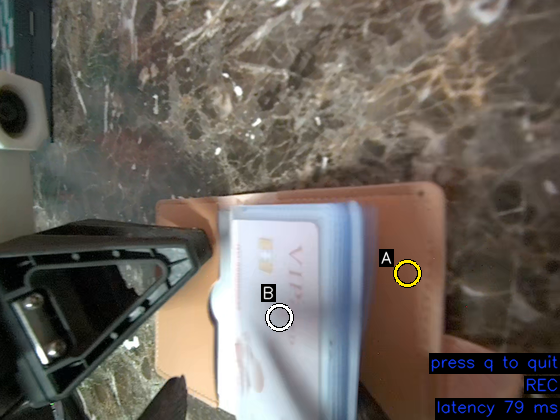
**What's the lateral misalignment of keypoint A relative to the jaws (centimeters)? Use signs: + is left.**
-4

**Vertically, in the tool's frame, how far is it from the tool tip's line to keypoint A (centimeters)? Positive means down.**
-4

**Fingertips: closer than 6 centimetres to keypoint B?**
Yep.

